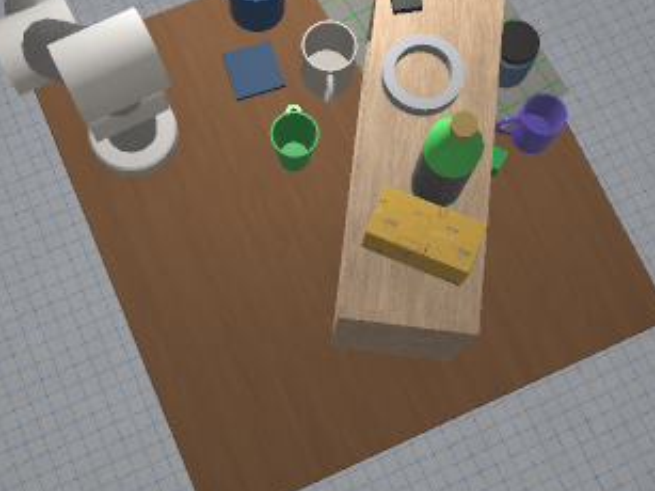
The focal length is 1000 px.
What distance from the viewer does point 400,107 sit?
1.31 m

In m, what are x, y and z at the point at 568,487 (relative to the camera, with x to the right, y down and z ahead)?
(0.505, 0.507, 2.119)

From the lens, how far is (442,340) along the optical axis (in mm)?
1314

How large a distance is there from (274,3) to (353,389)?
59.4 cm

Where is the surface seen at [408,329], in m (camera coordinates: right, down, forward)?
(0.102, 0.106, 1.268)

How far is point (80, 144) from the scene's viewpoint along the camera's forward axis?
154.0cm

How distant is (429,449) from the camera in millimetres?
2126

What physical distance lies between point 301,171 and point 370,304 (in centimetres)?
36.1

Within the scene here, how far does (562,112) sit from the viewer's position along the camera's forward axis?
150.6cm

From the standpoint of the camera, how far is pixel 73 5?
234.4 centimetres

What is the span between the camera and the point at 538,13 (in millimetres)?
2387

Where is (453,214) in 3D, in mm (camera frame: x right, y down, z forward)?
(151, -37, 1204)

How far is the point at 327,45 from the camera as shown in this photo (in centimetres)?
157.5

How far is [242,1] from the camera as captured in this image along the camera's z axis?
1507 mm
